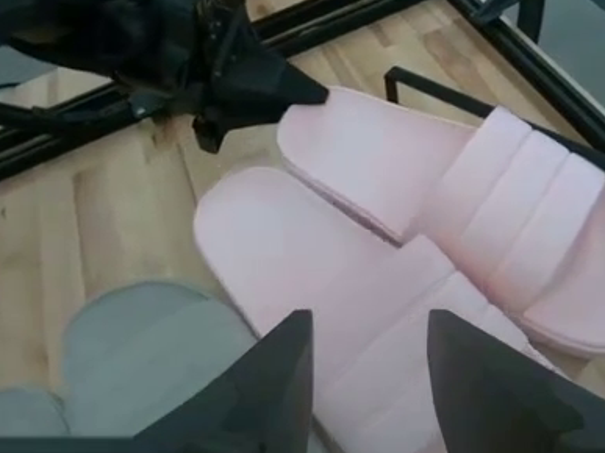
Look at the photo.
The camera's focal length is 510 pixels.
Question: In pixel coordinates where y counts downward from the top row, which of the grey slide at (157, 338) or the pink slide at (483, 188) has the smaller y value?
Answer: The pink slide.

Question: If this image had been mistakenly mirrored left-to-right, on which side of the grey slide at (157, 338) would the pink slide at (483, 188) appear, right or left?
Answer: Left.

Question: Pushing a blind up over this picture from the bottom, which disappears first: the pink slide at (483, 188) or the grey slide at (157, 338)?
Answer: The grey slide.

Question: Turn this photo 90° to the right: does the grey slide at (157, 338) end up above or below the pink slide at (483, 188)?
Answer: Above.

